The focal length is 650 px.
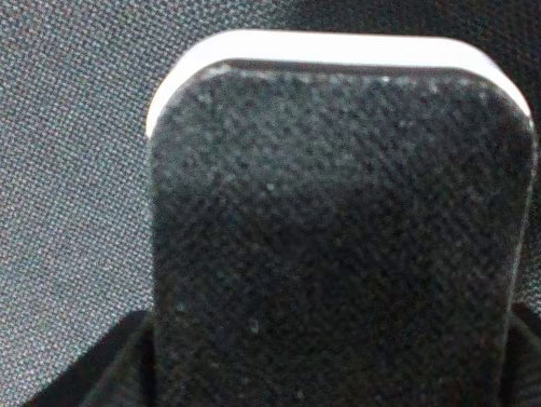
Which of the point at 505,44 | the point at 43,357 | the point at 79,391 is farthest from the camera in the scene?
the point at 43,357

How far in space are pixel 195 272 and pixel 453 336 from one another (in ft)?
0.13

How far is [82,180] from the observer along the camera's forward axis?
0.556 ft

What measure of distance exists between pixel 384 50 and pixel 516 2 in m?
0.06

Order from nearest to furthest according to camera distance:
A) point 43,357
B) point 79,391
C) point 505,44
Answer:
point 79,391
point 505,44
point 43,357

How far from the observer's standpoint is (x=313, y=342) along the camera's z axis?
99 millimetres

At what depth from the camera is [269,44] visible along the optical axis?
9.9cm

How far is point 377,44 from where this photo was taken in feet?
0.33

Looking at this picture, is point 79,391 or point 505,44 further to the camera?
point 505,44

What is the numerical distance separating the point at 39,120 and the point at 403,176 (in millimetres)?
108

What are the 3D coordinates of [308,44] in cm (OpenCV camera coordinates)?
(0.6, -2.4, 10.0)

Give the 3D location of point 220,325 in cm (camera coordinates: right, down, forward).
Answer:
(-0.7, 1.8, 9.9)

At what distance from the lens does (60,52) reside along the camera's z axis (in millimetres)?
160

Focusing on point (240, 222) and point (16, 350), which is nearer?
point (240, 222)

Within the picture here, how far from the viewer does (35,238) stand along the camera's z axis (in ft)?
0.58

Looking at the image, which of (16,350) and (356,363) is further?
(16,350)

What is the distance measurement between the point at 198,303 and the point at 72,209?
0.09 metres

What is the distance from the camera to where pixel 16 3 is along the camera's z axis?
0.16 meters

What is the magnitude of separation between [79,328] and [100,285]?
0.01 metres

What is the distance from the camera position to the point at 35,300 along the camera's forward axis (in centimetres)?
18.1

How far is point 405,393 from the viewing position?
101mm

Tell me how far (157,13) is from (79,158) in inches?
1.64

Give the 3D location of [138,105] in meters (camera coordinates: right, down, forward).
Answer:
(-0.032, -0.024, 0.162)
